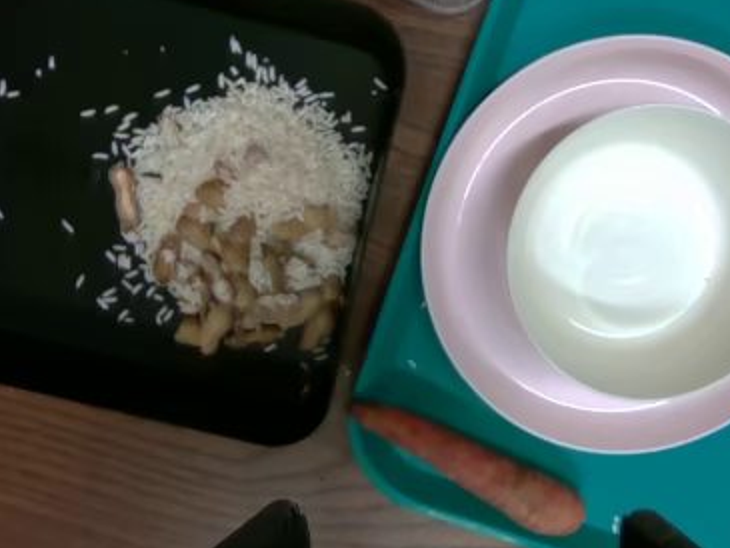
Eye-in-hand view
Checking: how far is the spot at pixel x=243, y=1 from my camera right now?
29.8 cm.
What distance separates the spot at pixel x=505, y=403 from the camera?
28.9 cm.
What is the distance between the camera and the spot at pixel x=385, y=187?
30.7 cm.
